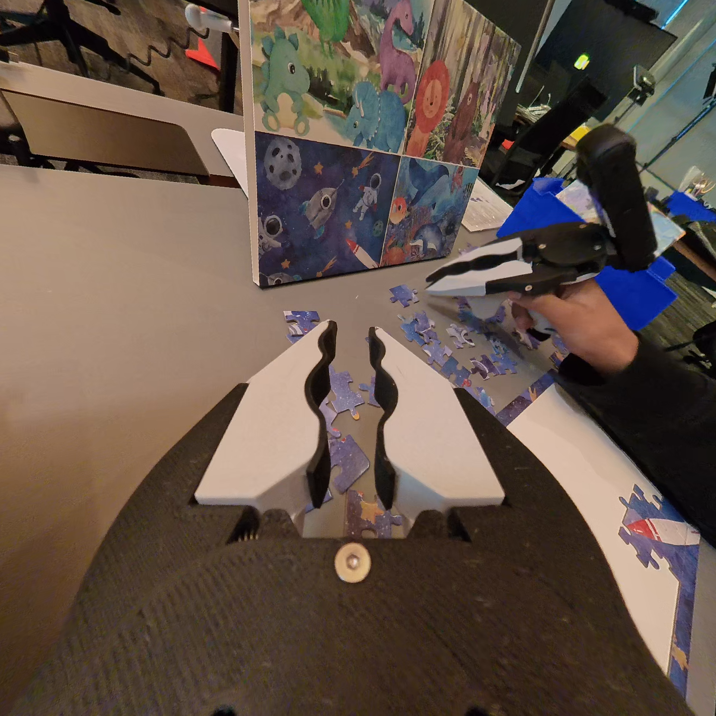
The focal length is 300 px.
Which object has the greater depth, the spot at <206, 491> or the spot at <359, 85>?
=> the spot at <359, 85>
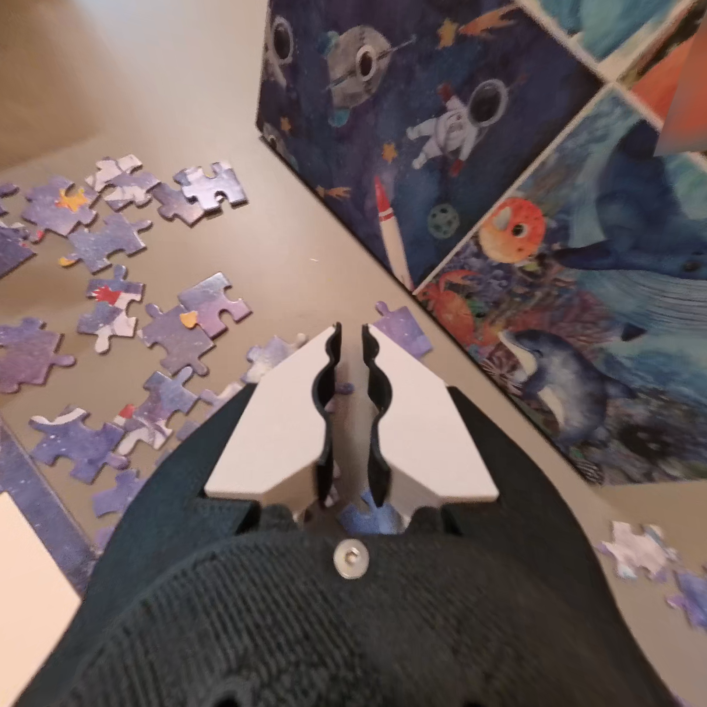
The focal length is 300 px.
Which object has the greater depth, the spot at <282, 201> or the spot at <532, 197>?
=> the spot at <282, 201>
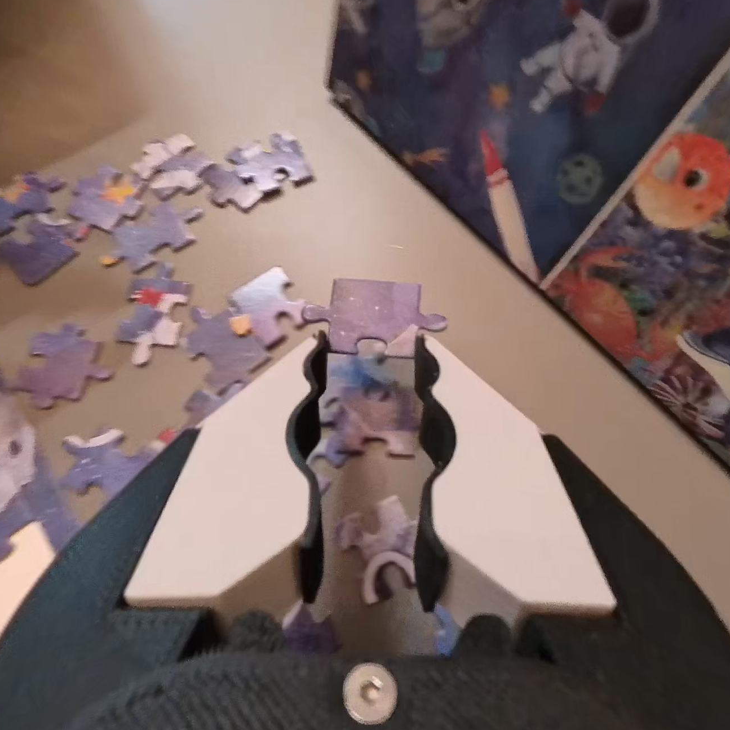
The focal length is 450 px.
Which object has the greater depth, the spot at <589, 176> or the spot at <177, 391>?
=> the spot at <177, 391>
